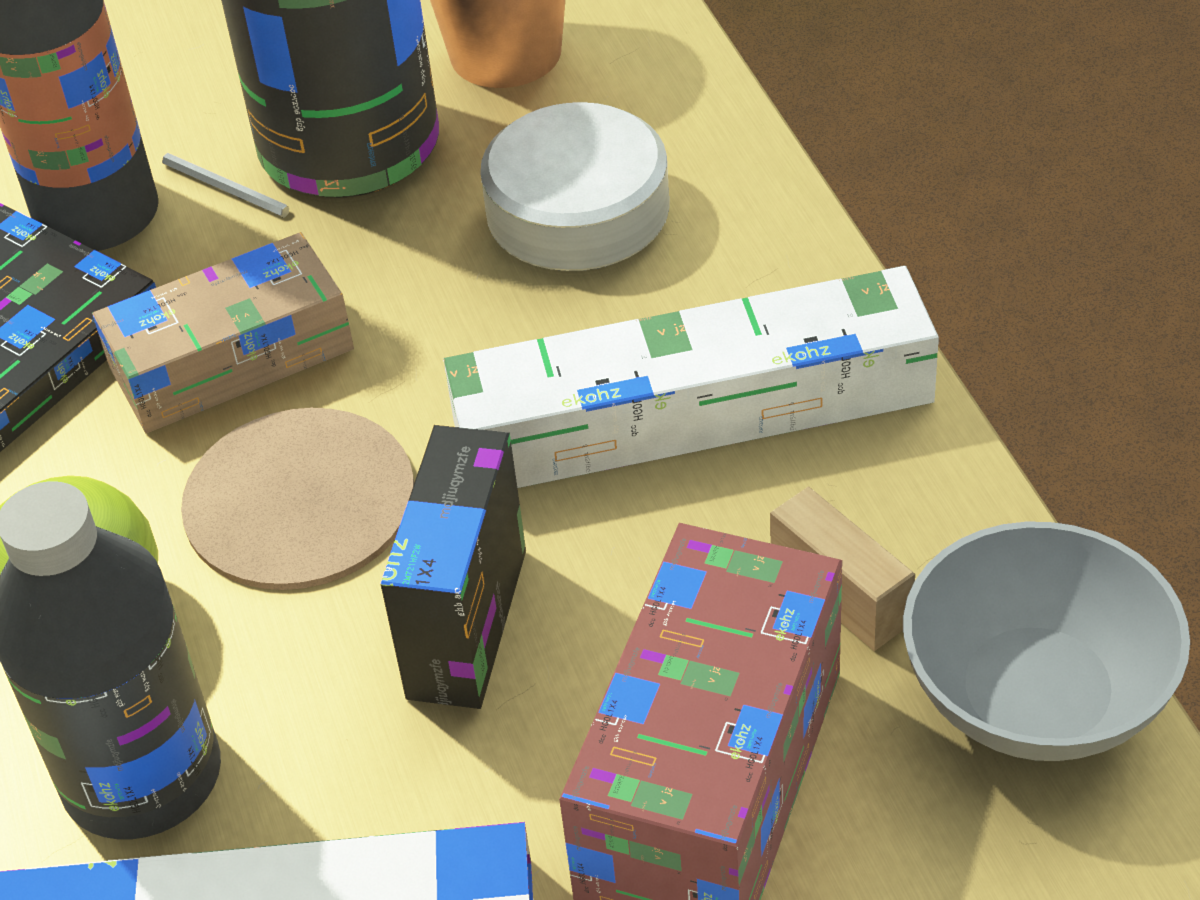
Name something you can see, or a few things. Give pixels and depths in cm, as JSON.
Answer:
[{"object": "bowl", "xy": [1045, 639], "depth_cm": 85.6}, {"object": "box", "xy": [224, 331], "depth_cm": 95.4}]

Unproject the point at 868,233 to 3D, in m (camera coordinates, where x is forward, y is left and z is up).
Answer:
(2.300, -0.275, 0.222)

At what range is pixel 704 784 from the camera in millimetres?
743

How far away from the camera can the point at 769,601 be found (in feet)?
2.601

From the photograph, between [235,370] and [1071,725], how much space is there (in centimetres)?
38.3

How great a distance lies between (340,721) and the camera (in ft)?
2.810

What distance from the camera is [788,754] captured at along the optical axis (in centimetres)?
78.3

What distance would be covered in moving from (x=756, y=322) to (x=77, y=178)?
0.321 metres

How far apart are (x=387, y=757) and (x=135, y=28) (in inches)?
19.24

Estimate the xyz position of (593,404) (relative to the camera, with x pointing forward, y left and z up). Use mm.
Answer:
(904, 3, 18)

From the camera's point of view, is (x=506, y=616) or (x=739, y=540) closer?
(x=739, y=540)

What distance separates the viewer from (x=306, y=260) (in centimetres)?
98.1

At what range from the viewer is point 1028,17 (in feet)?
8.277

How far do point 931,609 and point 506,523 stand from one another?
0.165 meters

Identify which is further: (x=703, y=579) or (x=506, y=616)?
(x=506, y=616)

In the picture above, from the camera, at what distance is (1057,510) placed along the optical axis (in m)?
2.036

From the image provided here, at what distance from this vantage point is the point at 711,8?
8.439ft

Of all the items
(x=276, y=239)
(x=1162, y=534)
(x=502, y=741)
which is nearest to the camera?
(x=502, y=741)
